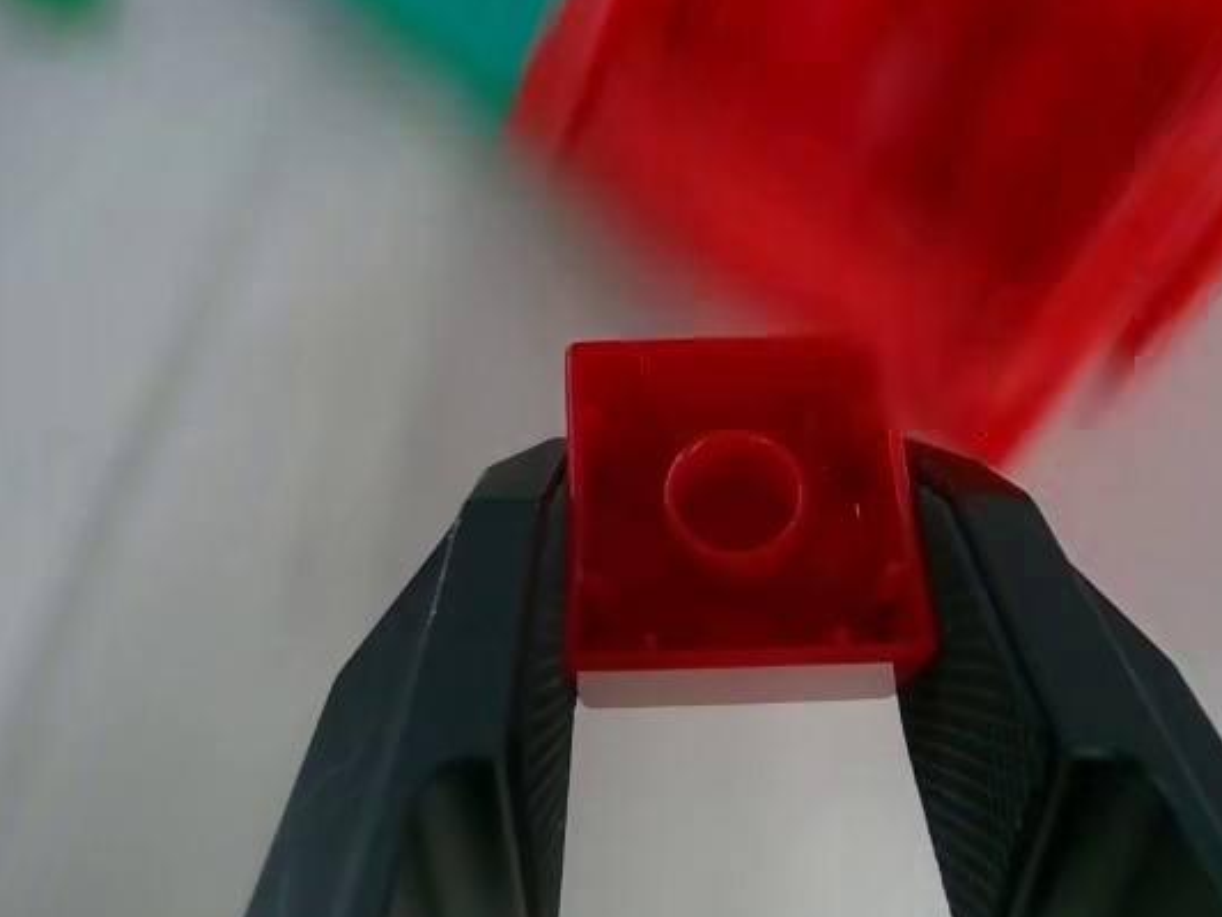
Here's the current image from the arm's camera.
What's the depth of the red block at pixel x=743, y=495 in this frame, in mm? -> Maybe 83 millimeters.
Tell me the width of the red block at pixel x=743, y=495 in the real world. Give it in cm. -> About 2.9 centimeters.
